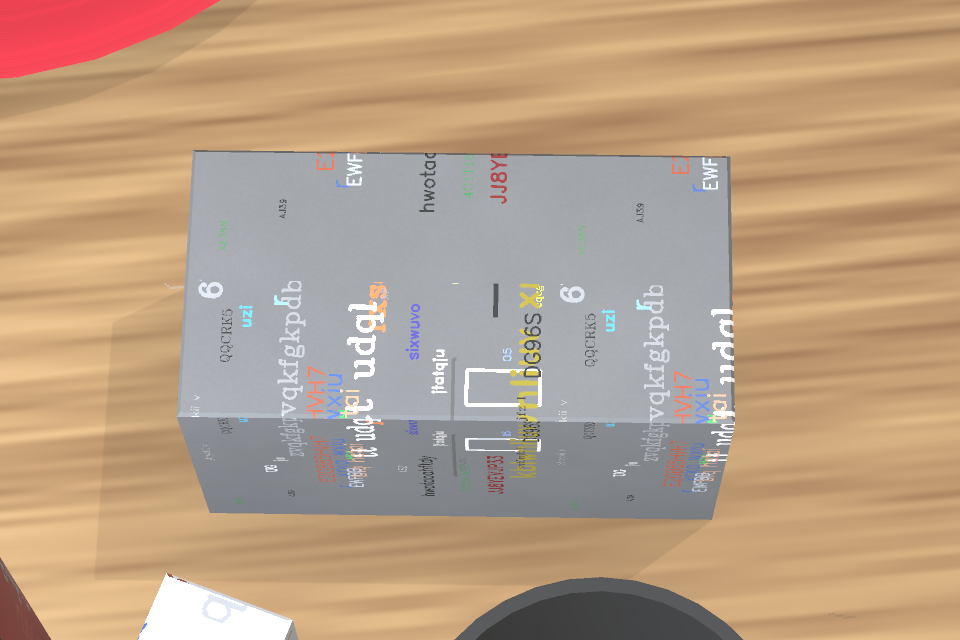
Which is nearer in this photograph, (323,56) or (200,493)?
(200,493)

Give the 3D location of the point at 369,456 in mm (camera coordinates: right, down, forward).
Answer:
(-25, 31, 614)

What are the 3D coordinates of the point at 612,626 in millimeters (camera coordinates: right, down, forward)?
(28, 65, 572)

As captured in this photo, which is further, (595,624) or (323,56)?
(323,56)

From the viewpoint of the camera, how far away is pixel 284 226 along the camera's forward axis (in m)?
0.606

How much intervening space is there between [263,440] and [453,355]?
0.048 m

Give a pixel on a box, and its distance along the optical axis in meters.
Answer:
(458, 334), 0.596 meters

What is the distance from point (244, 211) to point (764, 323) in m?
0.143

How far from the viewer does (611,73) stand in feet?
2.297

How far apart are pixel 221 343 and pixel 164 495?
7.7 centimetres

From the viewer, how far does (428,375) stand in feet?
1.946

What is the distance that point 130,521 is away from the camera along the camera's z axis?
65.8 cm

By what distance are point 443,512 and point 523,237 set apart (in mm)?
83

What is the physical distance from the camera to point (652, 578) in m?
0.651

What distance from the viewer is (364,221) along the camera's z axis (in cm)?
60.6

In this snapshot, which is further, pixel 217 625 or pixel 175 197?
pixel 175 197

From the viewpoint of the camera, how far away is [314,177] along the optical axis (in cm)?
61.0

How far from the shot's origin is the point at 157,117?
69.7 cm
